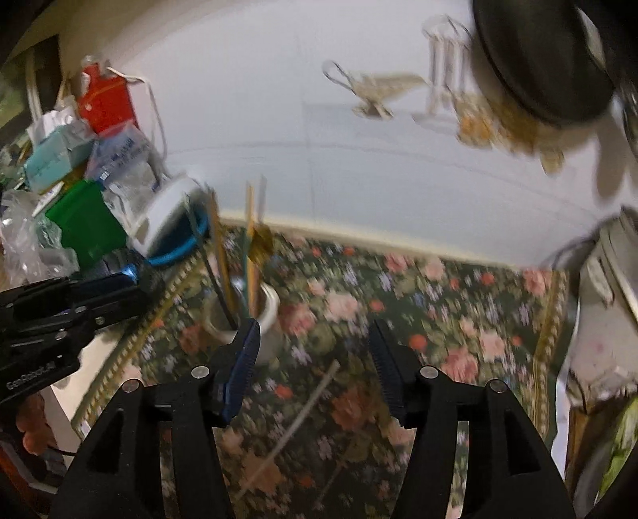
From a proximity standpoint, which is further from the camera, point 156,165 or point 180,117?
point 156,165

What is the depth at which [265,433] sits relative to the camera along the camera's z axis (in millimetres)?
253

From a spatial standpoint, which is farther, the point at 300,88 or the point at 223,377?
the point at 300,88

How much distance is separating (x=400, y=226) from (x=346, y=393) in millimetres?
277

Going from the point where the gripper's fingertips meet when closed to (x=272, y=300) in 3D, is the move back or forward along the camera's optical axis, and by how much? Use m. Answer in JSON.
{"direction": "forward", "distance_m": 0.160}

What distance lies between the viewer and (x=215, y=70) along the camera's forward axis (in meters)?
0.29

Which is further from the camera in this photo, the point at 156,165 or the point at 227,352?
the point at 156,165

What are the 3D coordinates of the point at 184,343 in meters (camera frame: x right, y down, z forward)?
(-0.207, 0.129, 0.348)

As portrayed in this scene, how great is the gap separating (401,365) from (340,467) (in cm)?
24.8

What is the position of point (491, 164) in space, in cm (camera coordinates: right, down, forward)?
(25.4, -14.1, 25.9)

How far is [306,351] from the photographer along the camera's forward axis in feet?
1.09

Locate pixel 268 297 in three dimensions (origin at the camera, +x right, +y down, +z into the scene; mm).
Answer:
(-52, 40, 291)

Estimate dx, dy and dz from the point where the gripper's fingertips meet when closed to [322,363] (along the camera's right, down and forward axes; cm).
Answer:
(1.4, 10.0, 19.0)

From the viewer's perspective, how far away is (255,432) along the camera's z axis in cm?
25.4

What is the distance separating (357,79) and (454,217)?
25.6 cm

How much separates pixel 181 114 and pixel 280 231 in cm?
31.8

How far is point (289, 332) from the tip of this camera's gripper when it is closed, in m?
0.24

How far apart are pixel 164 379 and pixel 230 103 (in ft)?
1.50

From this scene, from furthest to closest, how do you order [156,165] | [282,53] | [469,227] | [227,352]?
[156,165] > [469,227] > [282,53] > [227,352]

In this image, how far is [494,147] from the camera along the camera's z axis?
0.24 meters

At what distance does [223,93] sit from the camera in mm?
316

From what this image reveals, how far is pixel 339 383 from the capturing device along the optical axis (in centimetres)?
29.7

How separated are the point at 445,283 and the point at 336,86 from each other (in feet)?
1.18

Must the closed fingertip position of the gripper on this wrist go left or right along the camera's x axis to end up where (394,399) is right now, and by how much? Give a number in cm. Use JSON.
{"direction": "right", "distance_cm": 2.6}

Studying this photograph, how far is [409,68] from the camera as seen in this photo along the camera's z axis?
21.6 centimetres

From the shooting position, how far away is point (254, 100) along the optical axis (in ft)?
1.04

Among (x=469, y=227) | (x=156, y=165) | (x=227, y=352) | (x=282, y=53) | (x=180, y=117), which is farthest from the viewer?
(x=156, y=165)
